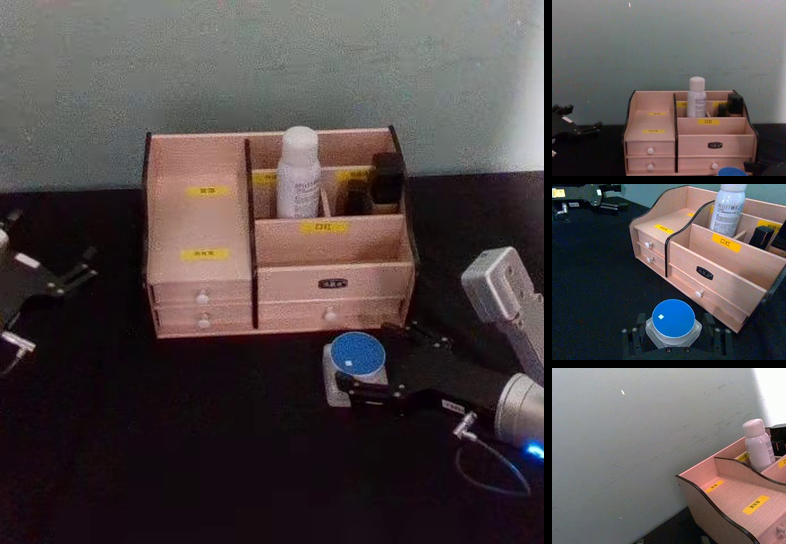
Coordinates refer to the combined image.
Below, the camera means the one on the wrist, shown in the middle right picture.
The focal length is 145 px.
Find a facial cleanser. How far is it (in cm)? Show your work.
Position in the image: (729, 208)
Opposite edges: (714, 204), (742, 211)
Apparent size = sqrt((742 - 714)^2 + (211 - 204)^2) = 29 px
Real size: about 4.4 cm
Depth = focal length * real size / apparent size = 145 * 4.4 / 29 = 22.0 cm
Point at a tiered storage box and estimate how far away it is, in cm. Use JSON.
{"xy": [727, 272], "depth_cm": 18.9}
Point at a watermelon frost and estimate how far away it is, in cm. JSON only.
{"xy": [673, 318], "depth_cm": 17.7}
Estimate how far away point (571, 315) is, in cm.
24.3
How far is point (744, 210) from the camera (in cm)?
29.3
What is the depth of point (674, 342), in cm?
16.7
